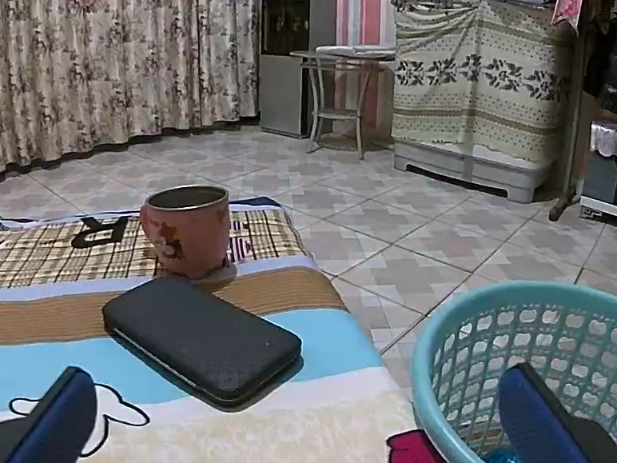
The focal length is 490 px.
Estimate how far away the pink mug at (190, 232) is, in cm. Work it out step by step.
True size ≈ 8.0 cm
Endpoints: (144, 232), (229, 232)
Size in pixels = 229 − 144 = 85 px
Distance = focal length × true size ÷ size in pixels = 490 × 8.0 ÷ 85 = 46.1 cm
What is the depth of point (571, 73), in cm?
189.2
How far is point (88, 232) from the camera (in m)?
0.540
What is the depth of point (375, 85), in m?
2.737
